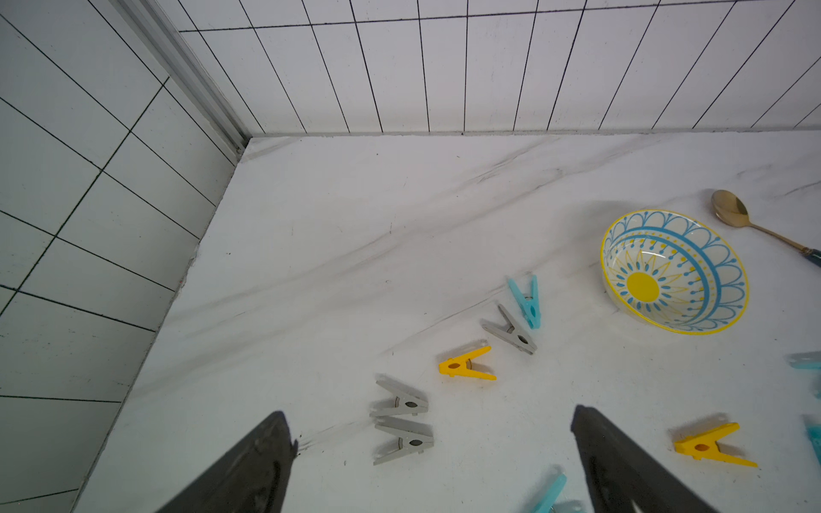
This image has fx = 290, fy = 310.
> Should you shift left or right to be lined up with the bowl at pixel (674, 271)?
right
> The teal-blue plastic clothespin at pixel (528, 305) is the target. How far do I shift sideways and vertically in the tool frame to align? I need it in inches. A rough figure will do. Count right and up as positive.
4, -4
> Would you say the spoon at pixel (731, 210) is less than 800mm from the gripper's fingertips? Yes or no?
yes
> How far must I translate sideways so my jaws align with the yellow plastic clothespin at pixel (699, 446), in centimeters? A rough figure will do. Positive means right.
24
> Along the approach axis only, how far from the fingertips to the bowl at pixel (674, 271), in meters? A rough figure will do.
0.20
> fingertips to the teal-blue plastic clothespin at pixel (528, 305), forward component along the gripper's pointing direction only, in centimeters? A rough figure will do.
19
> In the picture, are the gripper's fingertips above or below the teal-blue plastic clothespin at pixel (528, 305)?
below
